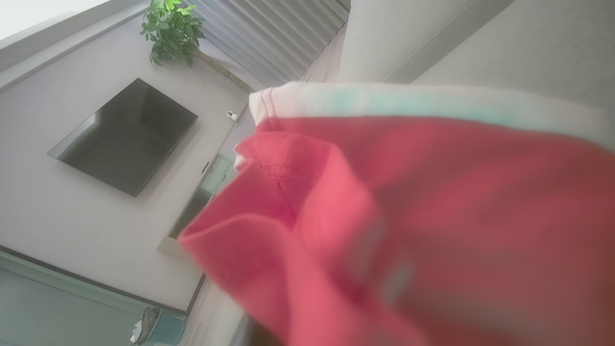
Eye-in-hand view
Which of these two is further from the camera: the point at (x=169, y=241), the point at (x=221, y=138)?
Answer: The point at (x=221, y=138).
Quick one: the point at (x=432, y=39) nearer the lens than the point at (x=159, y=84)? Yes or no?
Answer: Yes.
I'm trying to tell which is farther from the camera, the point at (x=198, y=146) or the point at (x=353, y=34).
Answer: The point at (x=198, y=146).
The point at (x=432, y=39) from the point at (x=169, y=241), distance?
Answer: 2.25 m.
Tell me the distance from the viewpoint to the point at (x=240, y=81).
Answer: 3.35 m.
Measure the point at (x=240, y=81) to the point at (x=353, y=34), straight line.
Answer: 3.04 m.
